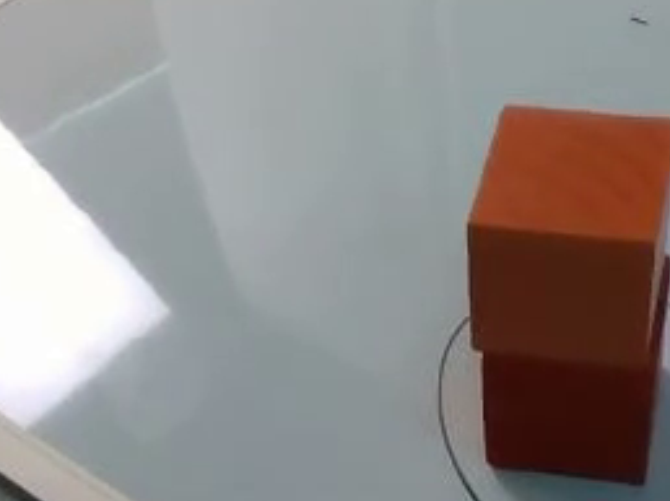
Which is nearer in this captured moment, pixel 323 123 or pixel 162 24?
pixel 323 123

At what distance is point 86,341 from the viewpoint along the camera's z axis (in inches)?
21.07

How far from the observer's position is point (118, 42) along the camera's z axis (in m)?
0.66

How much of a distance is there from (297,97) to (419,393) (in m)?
0.17

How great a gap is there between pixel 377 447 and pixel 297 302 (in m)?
0.07

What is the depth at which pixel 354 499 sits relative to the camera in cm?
47.4

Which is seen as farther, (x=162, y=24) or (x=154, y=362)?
(x=162, y=24)

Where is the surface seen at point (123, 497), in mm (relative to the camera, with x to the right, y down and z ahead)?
(-65, 76, 483)

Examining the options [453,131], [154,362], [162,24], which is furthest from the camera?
[162,24]

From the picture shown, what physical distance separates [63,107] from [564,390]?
0.27 m

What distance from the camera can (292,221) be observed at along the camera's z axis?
1.873 ft

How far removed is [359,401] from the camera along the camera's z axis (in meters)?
0.50

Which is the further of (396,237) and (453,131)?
(453,131)

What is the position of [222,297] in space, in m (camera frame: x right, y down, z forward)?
(-0.039, 0.016, 0.545)

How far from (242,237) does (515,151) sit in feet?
0.54

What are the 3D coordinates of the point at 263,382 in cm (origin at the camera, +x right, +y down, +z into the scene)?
(-2.3, 4.3, 51.3)

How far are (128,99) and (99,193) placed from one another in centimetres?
5.6

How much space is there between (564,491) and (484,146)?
0.17m

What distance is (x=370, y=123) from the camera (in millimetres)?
609

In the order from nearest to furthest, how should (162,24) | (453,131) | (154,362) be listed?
1. (154,362)
2. (453,131)
3. (162,24)

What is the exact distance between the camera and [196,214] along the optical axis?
0.58m

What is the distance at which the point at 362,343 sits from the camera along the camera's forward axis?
522 millimetres

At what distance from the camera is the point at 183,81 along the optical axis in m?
0.64
